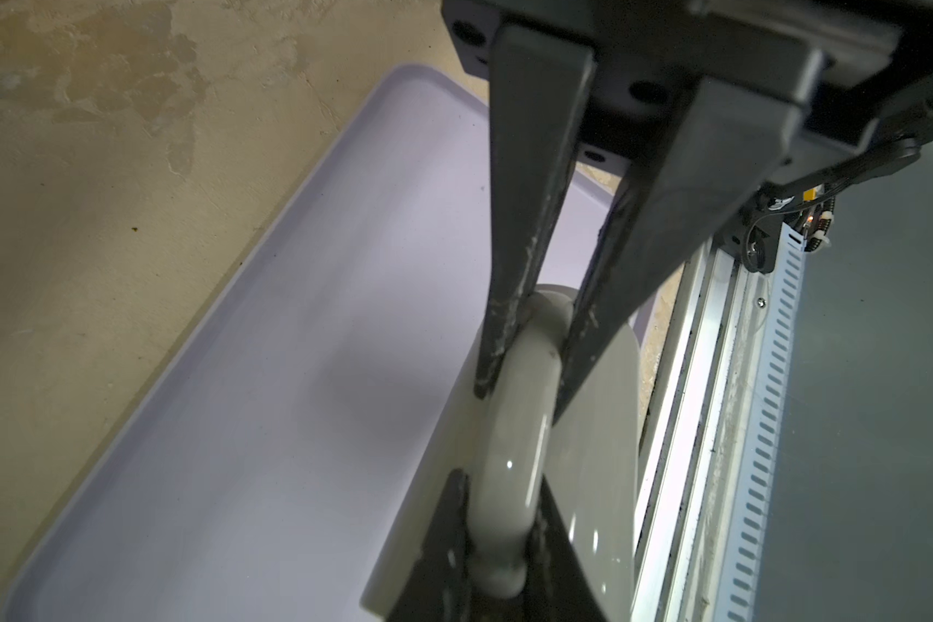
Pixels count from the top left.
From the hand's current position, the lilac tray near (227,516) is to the left.
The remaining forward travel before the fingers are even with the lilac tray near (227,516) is 6.2 centimeters.
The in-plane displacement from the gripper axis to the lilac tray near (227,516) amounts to 15.0 centimeters left and 10.6 centimeters down.
